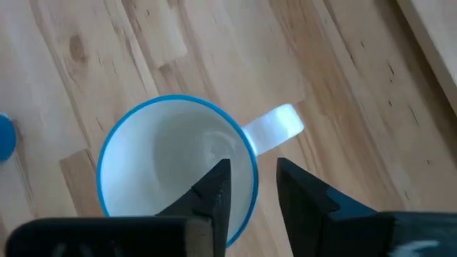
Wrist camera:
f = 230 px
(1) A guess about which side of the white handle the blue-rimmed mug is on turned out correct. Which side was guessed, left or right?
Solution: left
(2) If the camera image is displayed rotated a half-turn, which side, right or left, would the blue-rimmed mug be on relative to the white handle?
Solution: right
